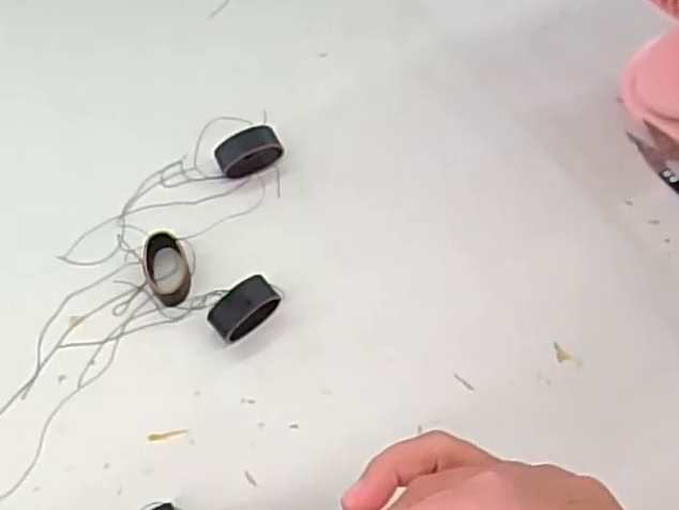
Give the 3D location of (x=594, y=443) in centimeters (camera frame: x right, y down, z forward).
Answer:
(13.2, 9.7, 37.4)

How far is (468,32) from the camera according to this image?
1.611 ft

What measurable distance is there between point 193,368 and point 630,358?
0.773 feet

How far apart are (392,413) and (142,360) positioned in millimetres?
136

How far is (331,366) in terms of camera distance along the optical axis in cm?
38.6

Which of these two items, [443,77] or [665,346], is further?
[443,77]

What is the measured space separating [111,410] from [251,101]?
0.22m

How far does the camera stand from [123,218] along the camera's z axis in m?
0.43

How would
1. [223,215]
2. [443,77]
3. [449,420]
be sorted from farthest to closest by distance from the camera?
[443,77] > [223,215] > [449,420]

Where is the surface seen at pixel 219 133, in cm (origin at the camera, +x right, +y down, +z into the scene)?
(-7.4, -7.5, 44.5)

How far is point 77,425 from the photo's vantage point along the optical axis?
37.1 centimetres

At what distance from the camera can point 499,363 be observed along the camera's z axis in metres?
0.39

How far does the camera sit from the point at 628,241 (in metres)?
0.42

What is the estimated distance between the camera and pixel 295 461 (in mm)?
363

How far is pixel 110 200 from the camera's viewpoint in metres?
0.45

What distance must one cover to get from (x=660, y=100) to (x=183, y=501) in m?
0.37

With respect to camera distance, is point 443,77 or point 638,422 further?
point 443,77

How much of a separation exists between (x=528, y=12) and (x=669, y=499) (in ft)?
1.08

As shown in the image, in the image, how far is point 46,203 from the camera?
44.6cm

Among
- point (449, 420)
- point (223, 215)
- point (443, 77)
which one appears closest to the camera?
point (449, 420)

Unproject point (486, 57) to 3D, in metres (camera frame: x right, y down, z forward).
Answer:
(0.098, -0.131, 0.480)

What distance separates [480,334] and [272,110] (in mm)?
195

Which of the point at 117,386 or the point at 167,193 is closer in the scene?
the point at 117,386
